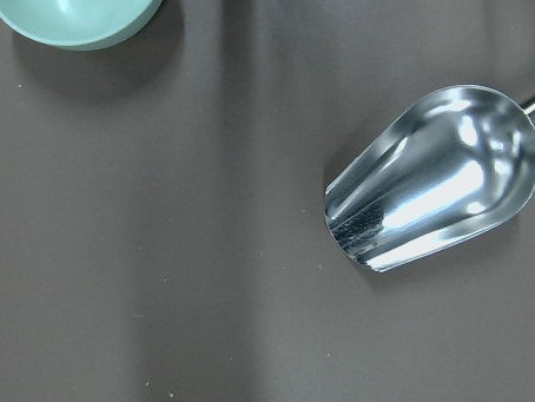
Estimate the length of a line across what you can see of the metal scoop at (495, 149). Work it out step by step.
Actual size ≈ 9.0 cm
Edge pixels: (466, 84), (522, 206)
Size in pixels = √((522 - 466)² + (206 - 84)²) = 134 px
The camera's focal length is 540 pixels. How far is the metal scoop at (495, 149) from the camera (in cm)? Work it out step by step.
Depth = focal length · actual size / size in pixels = 540 · 9.0 / 134 = 36.3 cm
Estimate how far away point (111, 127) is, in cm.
41.8
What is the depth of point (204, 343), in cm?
39.9
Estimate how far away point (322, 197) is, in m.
0.40
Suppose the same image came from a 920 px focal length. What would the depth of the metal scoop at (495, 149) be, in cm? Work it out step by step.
Depth = focal length · actual size / size in pixels = 920 · 9.0 / 134 = 61.8 cm
